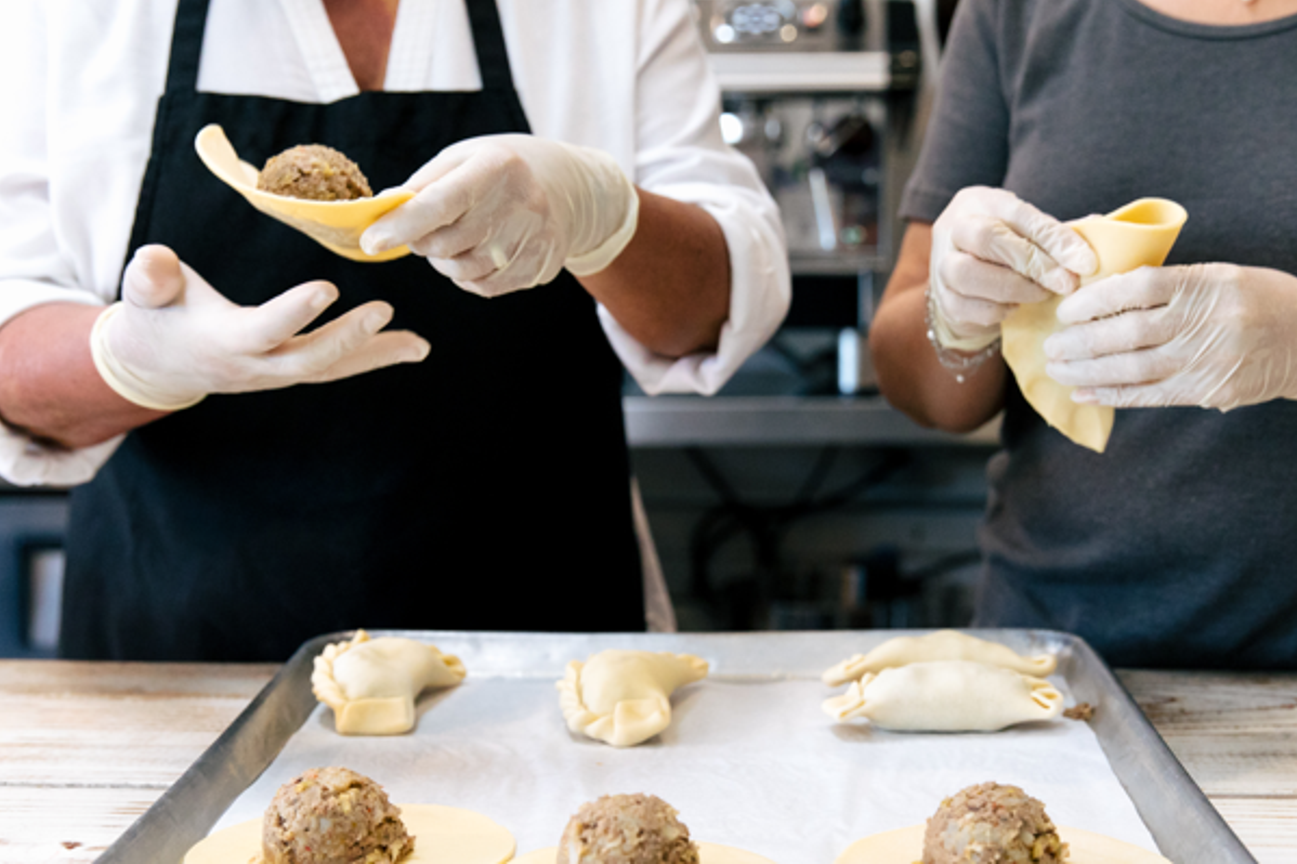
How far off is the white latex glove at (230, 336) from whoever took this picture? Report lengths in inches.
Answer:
30.7 inches.
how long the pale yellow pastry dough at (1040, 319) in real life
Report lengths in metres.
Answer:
0.134 metres.
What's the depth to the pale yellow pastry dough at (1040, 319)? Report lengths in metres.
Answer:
0.849 metres.
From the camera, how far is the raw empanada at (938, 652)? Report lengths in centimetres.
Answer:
84.5 centimetres.
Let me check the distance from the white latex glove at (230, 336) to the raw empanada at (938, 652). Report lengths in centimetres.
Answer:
41.6 centimetres.
